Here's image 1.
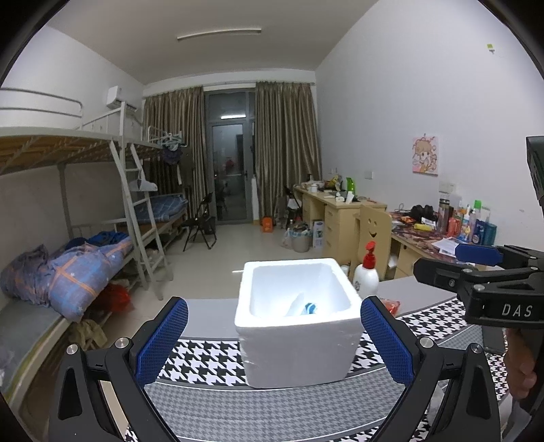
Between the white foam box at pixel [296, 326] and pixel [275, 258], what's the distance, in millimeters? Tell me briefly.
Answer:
About 2317 millimeters apart.
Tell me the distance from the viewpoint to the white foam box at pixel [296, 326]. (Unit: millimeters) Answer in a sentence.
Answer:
The camera is 235 millimeters from the white foam box at pixel [296, 326].
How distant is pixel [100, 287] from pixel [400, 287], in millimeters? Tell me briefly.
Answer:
roughly 1457 millimeters
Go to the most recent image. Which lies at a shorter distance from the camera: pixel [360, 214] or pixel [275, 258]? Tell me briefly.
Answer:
Going with pixel [360, 214].
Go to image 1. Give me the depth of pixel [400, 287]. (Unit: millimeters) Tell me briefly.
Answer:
Its depth is about 545 millimeters.
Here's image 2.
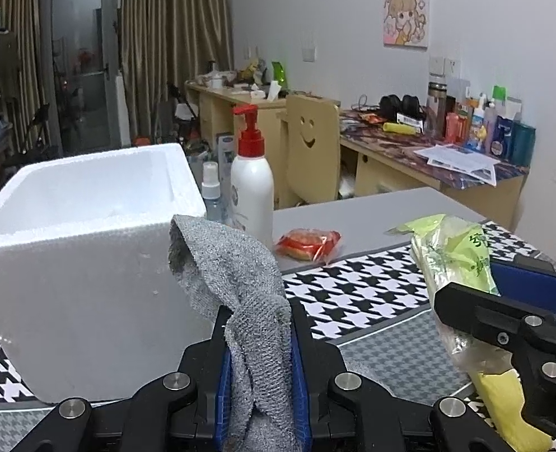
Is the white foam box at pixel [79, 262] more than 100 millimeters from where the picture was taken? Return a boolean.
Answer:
True
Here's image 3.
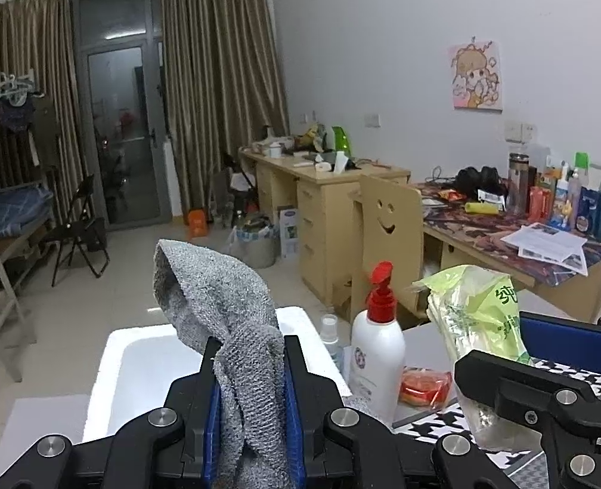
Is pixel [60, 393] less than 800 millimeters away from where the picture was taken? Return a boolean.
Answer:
False
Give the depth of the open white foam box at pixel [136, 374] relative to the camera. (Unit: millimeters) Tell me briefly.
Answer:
Roughly 268 millimeters.
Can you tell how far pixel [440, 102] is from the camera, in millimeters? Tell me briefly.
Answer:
About 1637 millimeters.
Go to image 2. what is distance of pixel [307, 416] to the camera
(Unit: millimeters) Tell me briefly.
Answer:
Depth: 73 millimeters.
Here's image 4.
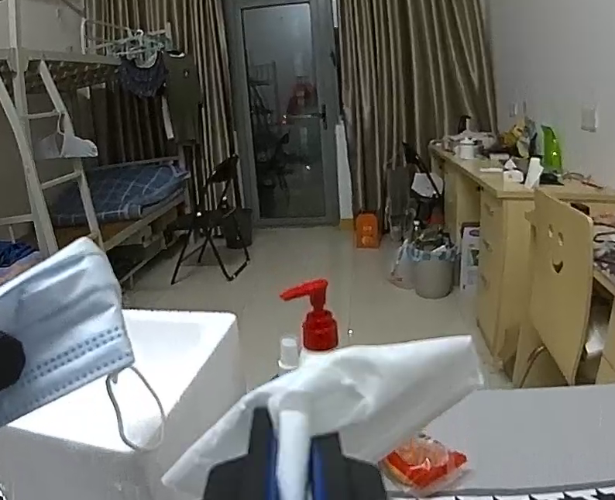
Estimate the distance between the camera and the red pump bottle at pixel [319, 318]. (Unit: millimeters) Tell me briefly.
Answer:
Around 357 millimeters.
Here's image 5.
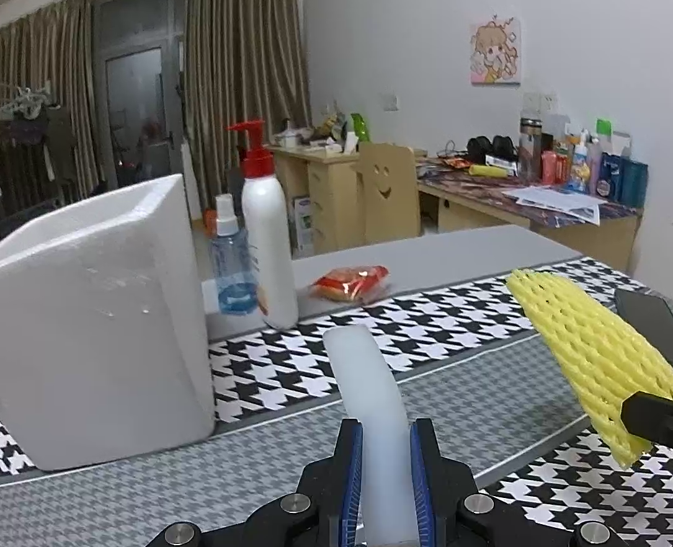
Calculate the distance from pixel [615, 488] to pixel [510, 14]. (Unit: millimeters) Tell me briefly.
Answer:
Close to 1664 millimeters.
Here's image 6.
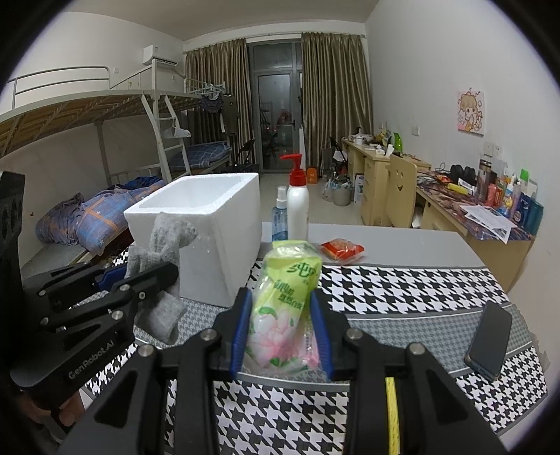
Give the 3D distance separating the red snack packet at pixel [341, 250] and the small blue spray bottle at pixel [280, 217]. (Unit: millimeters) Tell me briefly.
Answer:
approx 136 millimeters
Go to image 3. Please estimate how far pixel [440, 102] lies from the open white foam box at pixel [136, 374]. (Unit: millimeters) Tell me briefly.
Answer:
Somewhere around 1796 millimeters.
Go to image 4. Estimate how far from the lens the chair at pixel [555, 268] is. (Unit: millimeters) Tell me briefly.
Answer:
Roughly 1100 millimeters.
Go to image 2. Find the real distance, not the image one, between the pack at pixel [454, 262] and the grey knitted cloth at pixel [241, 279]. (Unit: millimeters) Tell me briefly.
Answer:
About 95 millimeters, straight-line.
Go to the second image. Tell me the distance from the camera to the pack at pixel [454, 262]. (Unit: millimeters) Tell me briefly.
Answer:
I'd say 142 millimeters.
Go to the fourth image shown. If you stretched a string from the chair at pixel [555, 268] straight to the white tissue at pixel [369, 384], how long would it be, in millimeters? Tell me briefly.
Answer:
Roughly 1157 millimeters in a straight line.
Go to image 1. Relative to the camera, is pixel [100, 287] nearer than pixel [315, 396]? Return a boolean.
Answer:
False
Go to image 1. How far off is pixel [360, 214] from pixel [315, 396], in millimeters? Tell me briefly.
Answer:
Best guess: 1308 millimeters.
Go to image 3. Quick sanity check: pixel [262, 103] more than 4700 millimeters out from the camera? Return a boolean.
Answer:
False
